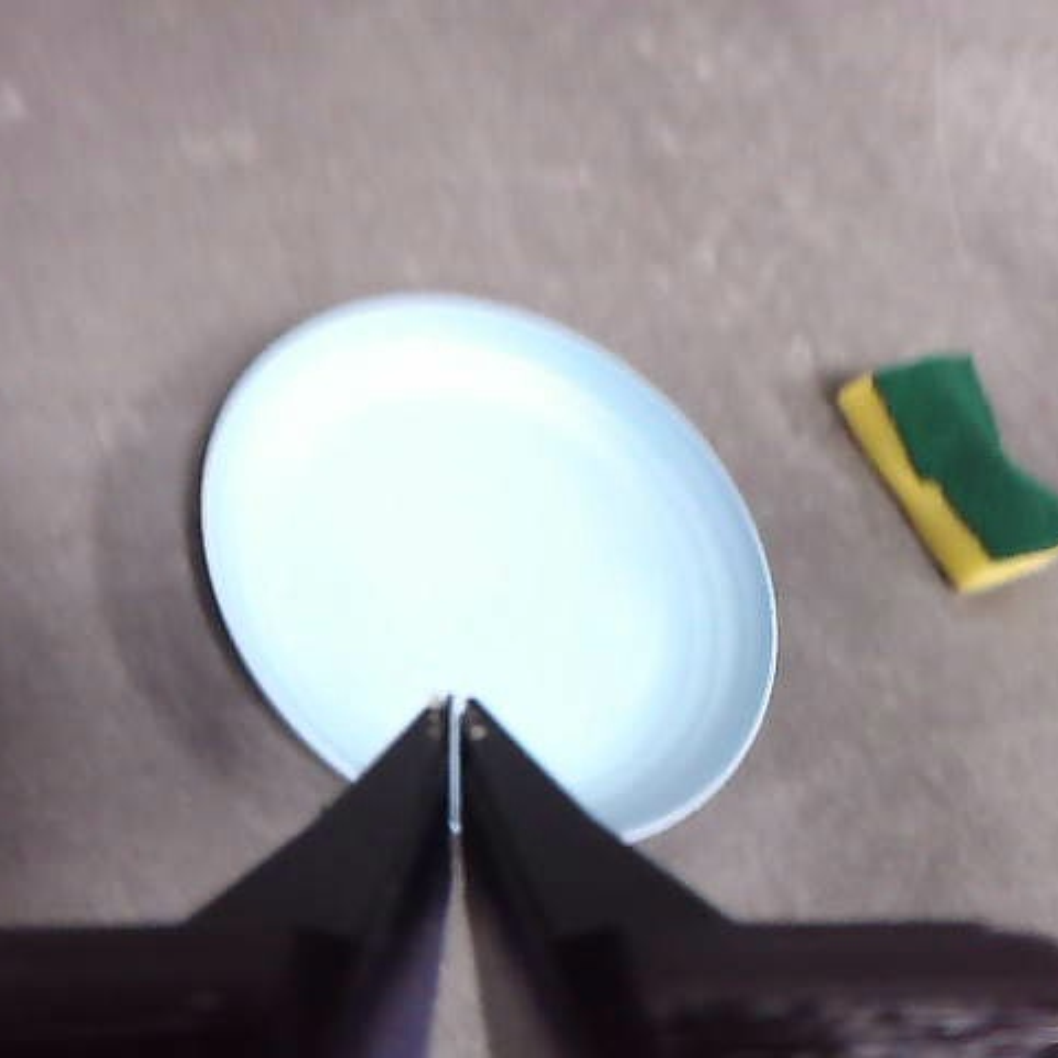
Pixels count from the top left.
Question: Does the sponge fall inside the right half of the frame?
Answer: Yes

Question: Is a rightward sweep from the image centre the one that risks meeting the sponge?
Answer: Yes

